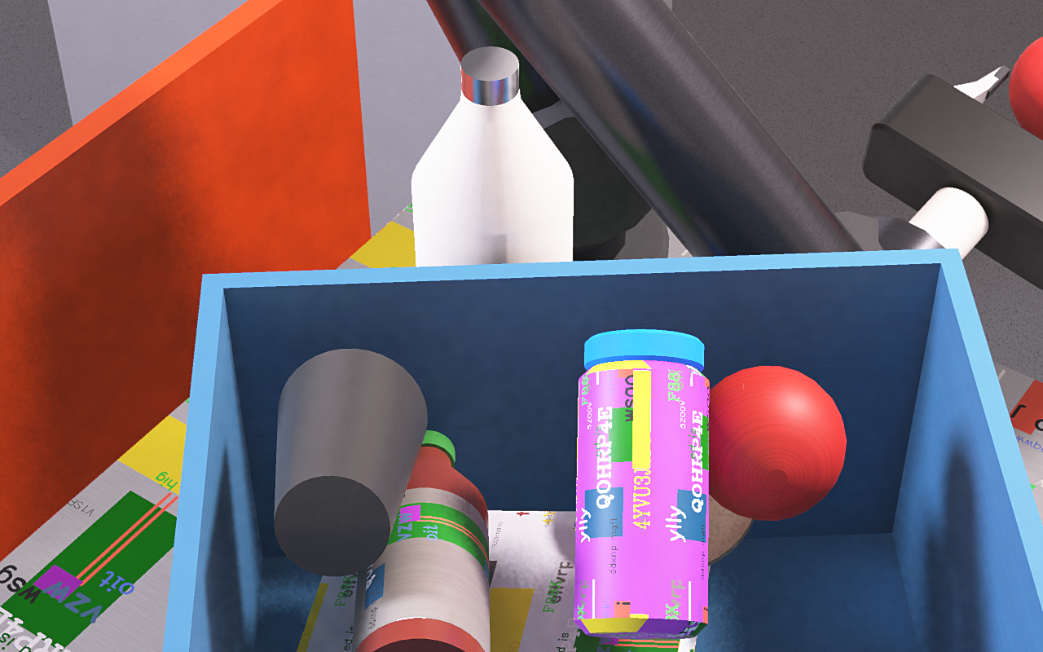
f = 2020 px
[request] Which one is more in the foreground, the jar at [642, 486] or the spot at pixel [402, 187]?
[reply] the jar at [642, 486]
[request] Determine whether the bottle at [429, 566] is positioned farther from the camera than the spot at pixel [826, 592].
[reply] no
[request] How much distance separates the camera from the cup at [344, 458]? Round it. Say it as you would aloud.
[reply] ninety-three centimetres
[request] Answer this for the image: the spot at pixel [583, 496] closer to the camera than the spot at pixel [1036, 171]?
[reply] yes
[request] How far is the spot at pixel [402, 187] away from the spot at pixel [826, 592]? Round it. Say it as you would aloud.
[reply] one hundred thirty-two centimetres
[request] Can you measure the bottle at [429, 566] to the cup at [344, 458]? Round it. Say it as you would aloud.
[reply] eight centimetres
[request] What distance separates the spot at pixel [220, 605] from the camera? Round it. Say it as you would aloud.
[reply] one hundred centimetres
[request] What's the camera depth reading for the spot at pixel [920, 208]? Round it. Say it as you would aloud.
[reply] one hundred thirty-four centimetres
